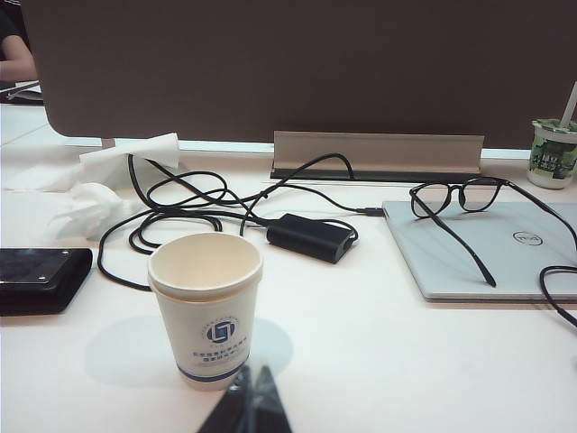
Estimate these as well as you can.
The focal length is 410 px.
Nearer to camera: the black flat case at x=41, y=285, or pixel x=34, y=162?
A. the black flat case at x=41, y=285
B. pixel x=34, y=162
A.
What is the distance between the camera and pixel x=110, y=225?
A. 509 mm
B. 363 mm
A.
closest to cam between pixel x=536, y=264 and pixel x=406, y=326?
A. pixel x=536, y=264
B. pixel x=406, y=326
B.
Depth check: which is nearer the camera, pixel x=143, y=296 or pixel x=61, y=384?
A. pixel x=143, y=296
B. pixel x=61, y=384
B.
